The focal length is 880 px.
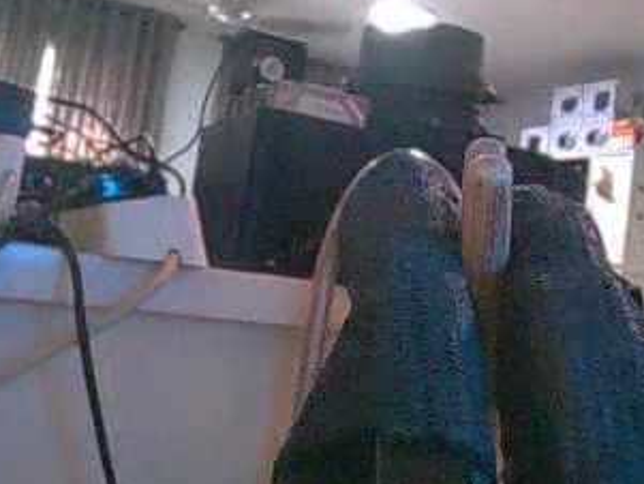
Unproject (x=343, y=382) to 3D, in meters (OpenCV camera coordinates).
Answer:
(0.002, 0.011, 0.068)

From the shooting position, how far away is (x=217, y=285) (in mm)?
633

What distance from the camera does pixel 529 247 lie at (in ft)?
0.279

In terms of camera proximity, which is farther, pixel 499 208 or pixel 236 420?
pixel 236 420

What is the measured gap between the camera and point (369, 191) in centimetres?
9.3

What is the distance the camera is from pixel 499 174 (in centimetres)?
8.4

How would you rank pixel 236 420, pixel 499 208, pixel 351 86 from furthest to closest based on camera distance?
pixel 351 86, pixel 236 420, pixel 499 208

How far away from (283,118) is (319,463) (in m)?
0.721

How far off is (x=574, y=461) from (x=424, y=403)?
0.47 inches

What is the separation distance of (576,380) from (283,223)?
706 mm

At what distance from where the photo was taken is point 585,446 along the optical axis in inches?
2.47

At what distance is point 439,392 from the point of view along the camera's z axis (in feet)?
0.209

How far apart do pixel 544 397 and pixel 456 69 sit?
814 mm

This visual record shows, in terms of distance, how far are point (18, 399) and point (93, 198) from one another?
13.9cm

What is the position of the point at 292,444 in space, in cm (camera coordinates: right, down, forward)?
(-0.2, 1.5, 6.7)

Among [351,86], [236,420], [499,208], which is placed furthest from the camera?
[351,86]

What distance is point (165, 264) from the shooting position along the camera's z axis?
0.584 metres

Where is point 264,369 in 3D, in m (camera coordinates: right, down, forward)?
(-0.041, 0.096, 0.667)

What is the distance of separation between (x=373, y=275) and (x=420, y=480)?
0.022 m

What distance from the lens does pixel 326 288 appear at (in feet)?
2.067

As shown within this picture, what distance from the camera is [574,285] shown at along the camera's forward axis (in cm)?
7.7
